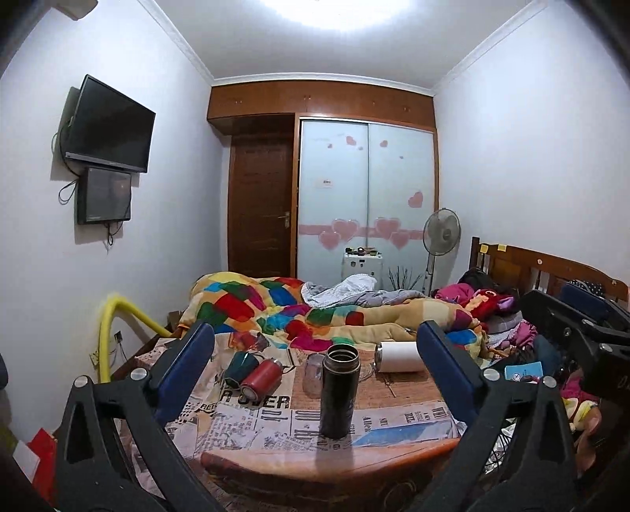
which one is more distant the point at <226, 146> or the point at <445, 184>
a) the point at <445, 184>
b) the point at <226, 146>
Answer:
b
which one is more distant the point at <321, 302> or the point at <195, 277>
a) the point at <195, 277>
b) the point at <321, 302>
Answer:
a
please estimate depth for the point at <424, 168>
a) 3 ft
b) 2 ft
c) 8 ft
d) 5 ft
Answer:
c
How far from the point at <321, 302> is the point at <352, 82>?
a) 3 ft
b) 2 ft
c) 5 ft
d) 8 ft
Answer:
d
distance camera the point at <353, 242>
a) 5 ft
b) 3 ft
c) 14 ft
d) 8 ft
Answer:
d
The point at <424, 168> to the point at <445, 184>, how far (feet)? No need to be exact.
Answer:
1 ft
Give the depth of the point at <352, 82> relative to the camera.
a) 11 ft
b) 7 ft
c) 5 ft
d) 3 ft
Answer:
b
